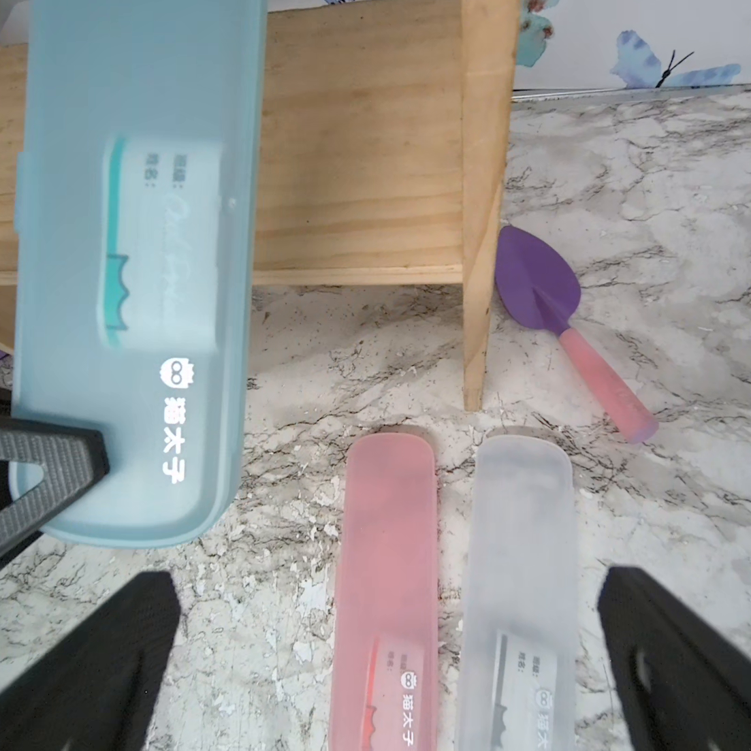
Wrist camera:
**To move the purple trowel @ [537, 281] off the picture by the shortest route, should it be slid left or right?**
right

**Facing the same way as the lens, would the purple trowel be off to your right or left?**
right

